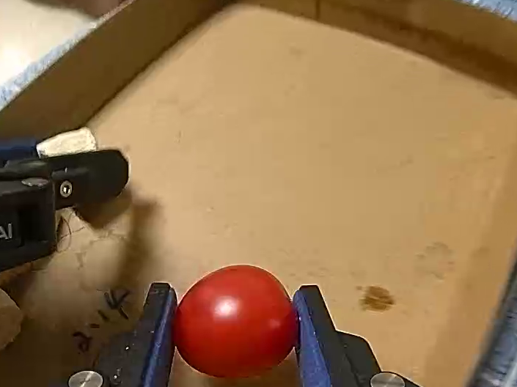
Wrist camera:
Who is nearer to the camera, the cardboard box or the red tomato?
The red tomato
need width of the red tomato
0.031 m
